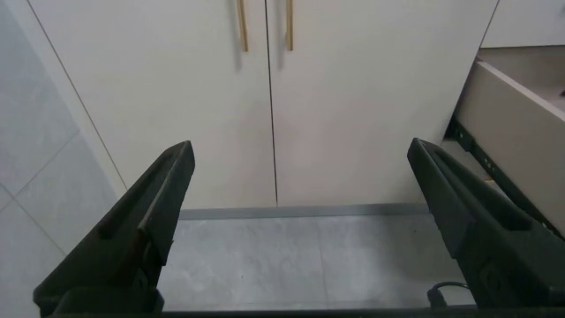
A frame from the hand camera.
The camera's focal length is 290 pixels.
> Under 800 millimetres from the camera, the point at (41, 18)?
Yes.
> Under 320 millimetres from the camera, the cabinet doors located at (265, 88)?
No.
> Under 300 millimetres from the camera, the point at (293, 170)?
No.
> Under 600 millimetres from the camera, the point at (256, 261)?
No.
